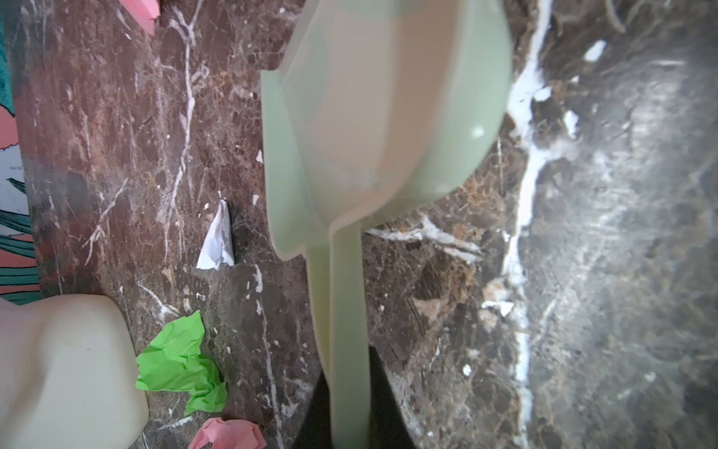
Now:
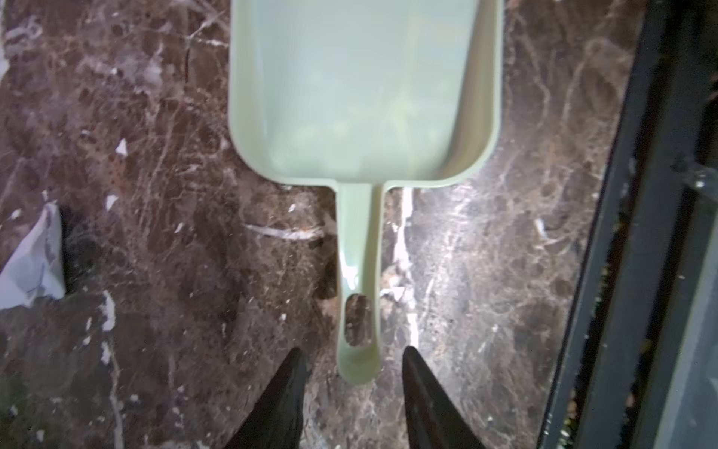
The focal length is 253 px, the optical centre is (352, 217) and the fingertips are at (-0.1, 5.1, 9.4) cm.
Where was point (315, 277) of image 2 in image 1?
[412, 278]
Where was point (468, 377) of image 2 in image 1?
[598, 421]
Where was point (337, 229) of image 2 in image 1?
[436, 233]
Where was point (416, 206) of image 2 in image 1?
[538, 213]
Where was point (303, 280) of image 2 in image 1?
[401, 279]
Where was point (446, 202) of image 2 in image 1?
[585, 210]
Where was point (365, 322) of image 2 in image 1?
[464, 330]
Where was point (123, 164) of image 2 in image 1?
[261, 170]
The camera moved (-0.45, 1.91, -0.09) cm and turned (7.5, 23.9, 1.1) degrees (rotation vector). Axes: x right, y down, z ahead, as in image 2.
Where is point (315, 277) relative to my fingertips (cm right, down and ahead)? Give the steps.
In image 1: (412, 278)
Lens distortion: small
Corrected for the turn = (412, 278) rotated by (-7.5, -23.9, -1.1) degrees = (306, 314)
Parallax in y = 314 - 277 = 37 px
Pixels from centre = 314 - 217 = 97 px
Depth = (focal length * move down - pixels from centre * move ahead) / parallax = (253 * 1.91 - 97 * (-0.09)) / 37 = (483.23 - (-8.73)) / 37 = 491.96 / 37 = 13.3 cm
Right of the camera ~ -1.9 cm
Down from the camera ~ 3.0 cm
From the fingertips = (right, down, depth) - fingertips = (-1.9, 3.0, 13.3) - (-0.1, 5.1, 9.4) = (-1.8, -2.1, 3.9) cm
Between the fingers? no
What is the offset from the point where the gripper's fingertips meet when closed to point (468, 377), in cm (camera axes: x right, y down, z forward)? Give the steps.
In image 1: (598, 421)
Lens distortion: small
Corrected for the turn = (598, 421) rotated by (-7.5, -23.9, -1.1) degrees = (462, 415)
Parallax in y = 415 - 377 = 38 px
Pixels from centre = 415 - 217 = 198 px
Depth = (focal length * move down - pixels from centre * move ahead) / parallax = (253 * 1.91 - 198 * (-0.09)) / 38 = (483.23 - (-17.82)) / 38 = 501.05 / 38 = 13.2 cm
Right of the camera ~ 6.1 cm
Down from the camera ~ 7.9 cm
From the fingertips = (right, down, depth) - fingertips = (6.1, 7.9, 13.2) - (-0.1, 5.1, 9.4) = (6.2, 2.8, 3.8) cm
Between the fingers? no
